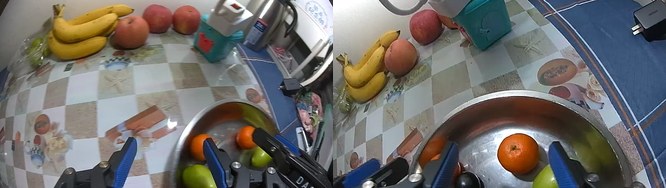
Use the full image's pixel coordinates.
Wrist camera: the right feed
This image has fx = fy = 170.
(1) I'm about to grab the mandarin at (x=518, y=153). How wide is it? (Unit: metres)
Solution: 0.040 m
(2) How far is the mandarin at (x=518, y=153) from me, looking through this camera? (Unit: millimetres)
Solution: 145 mm
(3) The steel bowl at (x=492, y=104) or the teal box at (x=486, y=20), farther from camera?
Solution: The teal box
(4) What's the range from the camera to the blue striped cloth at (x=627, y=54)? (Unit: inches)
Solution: 7.3 in
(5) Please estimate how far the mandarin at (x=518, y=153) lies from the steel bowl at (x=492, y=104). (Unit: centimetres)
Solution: 6.2 cm
